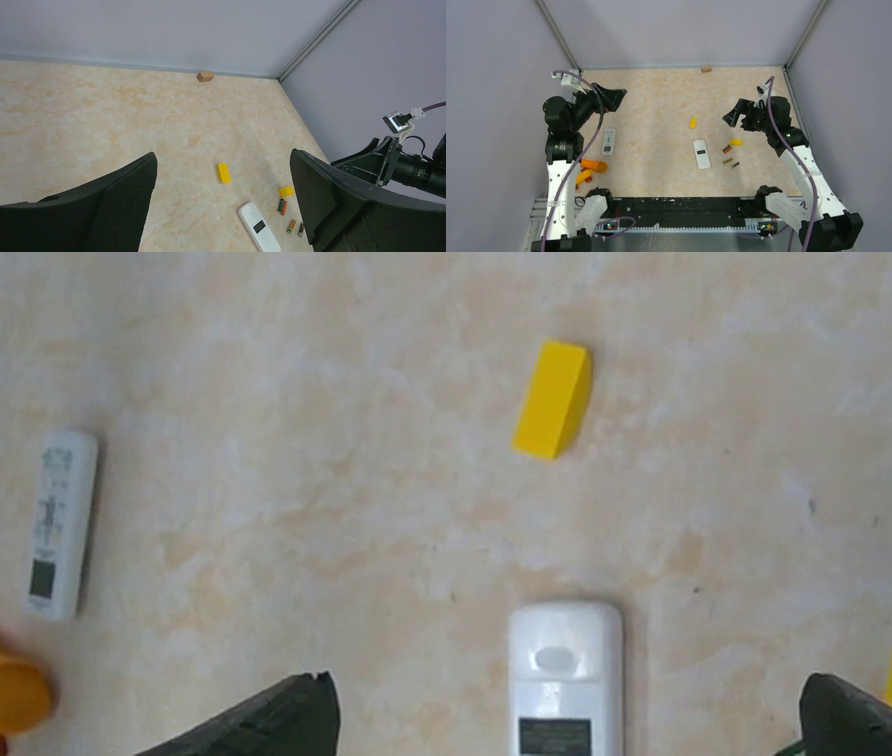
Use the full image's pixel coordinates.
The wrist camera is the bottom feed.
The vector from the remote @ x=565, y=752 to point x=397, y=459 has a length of 187 mm.
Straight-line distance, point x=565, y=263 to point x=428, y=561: 163 mm.
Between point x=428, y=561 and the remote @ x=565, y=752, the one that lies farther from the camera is point x=428, y=561.
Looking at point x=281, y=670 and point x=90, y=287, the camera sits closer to point x=281, y=670.
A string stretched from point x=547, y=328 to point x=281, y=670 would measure 245 mm.
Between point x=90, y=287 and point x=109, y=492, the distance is 160 mm.
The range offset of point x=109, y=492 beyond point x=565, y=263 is 206 mm.
